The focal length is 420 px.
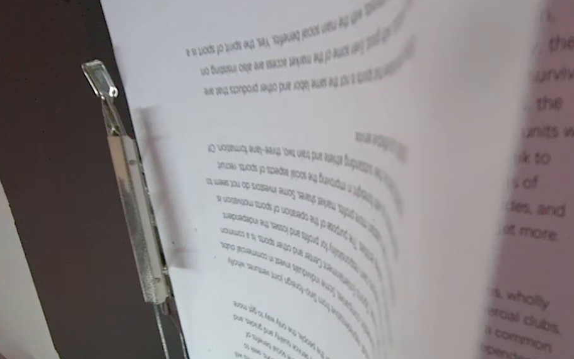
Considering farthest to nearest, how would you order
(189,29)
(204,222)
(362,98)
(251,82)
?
(204,222) > (189,29) > (251,82) > (362,98)

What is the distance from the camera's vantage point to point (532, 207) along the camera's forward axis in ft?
0.30

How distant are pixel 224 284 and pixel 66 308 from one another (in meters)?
0.25

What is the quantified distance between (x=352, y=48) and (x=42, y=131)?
26.5 cm

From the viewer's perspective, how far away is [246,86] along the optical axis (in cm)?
15.6

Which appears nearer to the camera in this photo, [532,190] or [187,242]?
[532,190]

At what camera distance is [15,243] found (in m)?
0.45

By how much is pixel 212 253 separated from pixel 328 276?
69 millimetres

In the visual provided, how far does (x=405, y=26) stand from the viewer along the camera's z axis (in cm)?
10.6

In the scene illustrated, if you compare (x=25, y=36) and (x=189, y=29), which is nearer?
(x=189, y=29)

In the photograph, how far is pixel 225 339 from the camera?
0.678ft

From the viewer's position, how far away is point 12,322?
556 millimetres

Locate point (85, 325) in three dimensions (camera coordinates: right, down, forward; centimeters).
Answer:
(-15.7, 11.2, 36.1)

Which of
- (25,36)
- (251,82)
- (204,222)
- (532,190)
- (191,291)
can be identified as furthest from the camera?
(25,36)

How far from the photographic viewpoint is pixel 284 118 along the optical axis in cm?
14.5

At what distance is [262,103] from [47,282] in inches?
13.22

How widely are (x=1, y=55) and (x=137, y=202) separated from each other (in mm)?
191

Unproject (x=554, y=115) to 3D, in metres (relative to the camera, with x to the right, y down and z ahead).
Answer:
(0.058, -0.013, 0.086)

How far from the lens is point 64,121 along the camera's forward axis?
28.9cm

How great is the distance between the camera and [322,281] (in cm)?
14.8

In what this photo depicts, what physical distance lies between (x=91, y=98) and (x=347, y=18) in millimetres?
177

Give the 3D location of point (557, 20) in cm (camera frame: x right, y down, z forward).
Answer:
(5.6, -3.1, 8.4)

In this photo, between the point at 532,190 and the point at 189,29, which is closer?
the point at 532,190
